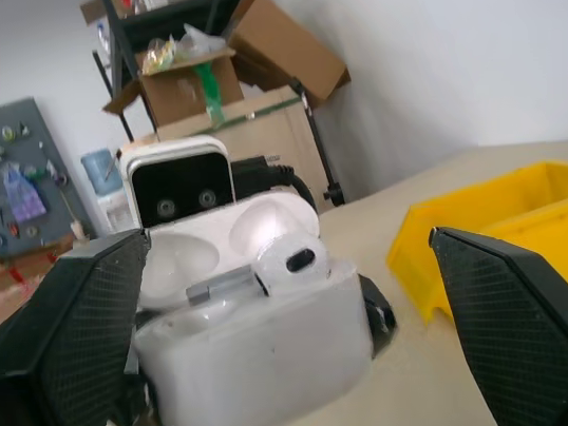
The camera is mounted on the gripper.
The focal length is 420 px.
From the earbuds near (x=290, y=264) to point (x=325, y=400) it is three centimetres.
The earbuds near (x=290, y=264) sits nine centimetres from the camera.
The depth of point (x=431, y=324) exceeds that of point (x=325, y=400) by twenty-six centimetres.
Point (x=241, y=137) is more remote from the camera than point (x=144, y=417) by ninety-five centimetres.
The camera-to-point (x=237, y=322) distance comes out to eight centimetres.
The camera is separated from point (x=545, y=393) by six centimetres.
